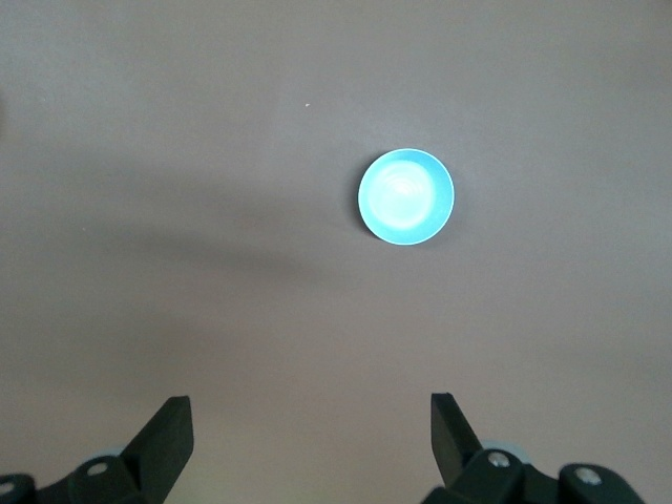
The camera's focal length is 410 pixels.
Does the blue bowl stretch wider than 10 inches?
no

Find the distance between the blue bowl and the camera. (in inches)
21.3 inches

